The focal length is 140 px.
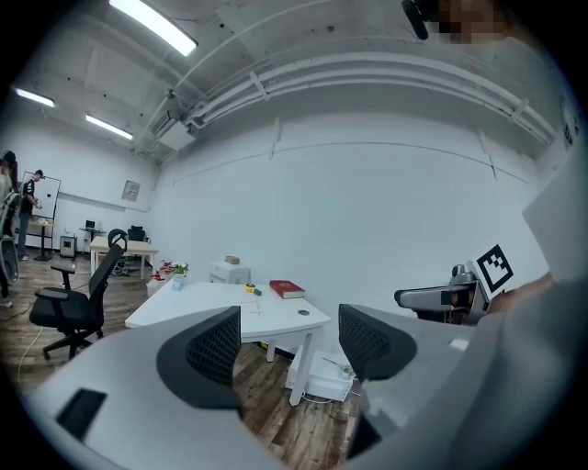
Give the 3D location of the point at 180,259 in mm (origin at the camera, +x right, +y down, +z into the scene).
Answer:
(-1991, 402, 2037)

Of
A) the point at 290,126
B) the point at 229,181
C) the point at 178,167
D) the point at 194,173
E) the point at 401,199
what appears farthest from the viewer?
the point at 178,167

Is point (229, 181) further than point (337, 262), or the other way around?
point (229, 181)

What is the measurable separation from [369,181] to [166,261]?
366.3 centimetres

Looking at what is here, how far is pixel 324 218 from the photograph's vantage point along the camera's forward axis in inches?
47.46

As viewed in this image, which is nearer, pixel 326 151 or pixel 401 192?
pixel 401 192

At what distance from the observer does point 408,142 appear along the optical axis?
3.188ft

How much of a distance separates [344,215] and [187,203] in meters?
2.625

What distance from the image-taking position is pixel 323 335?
42.40 inches

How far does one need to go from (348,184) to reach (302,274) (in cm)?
91.0

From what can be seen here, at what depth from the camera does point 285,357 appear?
45.17 inches

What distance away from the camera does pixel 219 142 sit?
2070 millimetres

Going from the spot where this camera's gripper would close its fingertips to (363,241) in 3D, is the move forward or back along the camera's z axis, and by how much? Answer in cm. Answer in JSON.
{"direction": "forward", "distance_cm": 95.6}

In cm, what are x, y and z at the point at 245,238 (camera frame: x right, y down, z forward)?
(-53.6, 1.9, 150.5)

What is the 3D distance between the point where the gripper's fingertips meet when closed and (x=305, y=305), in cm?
82.4

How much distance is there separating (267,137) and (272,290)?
1862mm

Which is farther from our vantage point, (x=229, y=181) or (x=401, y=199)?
(x=229, y=181)

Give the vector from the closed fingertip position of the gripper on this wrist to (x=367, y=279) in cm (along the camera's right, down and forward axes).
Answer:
(59.0, 29.4, 90.8)

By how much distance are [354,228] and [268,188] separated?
38.49 inches

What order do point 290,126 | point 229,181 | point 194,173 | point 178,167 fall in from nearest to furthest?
point 290,126, point 229,181, point 194,173, point 178,167

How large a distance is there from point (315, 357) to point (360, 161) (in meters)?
1.829

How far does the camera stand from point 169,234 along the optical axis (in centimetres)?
234.5

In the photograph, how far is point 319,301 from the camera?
113.7 cm

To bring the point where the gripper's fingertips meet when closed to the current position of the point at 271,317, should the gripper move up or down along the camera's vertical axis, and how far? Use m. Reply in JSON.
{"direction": "down", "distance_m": 0.348}

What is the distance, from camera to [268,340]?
51.1 cm

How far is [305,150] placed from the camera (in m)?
1.370

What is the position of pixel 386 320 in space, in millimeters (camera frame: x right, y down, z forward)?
(48, 44, 58)
